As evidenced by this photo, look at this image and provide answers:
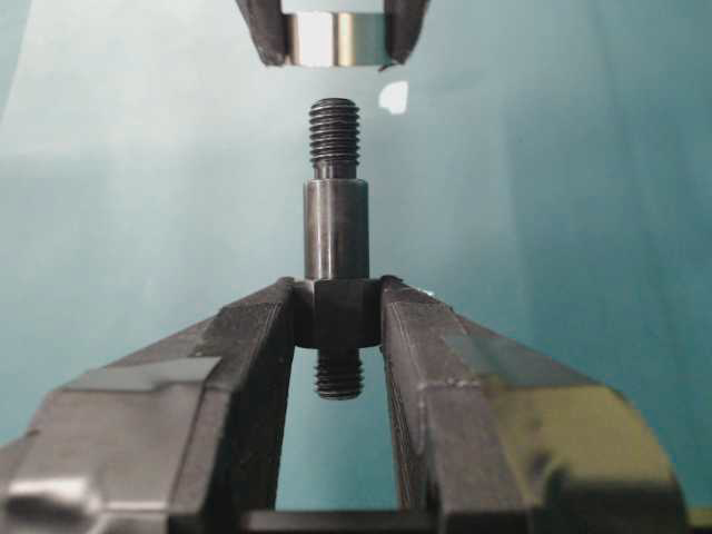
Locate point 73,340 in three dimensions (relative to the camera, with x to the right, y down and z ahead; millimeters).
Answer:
(-103, 24, 268)

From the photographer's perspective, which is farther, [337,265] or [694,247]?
[694,247]

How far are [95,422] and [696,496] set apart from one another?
0.212 m

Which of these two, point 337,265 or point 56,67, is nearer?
point 337,265

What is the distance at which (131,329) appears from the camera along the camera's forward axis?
0.267m

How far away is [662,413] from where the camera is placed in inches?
9.39

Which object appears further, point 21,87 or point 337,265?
point 21,87

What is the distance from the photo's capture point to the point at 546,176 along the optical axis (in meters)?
0.275

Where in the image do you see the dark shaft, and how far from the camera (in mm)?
(336, 228), 157 mm

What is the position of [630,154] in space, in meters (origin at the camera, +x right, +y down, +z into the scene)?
(0.106, -0.047, 0.274)

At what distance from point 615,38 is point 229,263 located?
18.1 cm

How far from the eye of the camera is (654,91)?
0.283m

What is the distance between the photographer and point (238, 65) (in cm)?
30.6

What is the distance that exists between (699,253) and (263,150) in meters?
0.168

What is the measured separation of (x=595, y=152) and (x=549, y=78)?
0.038m

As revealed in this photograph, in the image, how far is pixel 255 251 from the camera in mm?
274

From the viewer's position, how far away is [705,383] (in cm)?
24.1

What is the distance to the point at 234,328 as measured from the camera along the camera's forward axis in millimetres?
110

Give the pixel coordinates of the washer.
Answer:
(335, 38)

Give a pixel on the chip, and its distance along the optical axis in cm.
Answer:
(392, 99), 29.3 cm
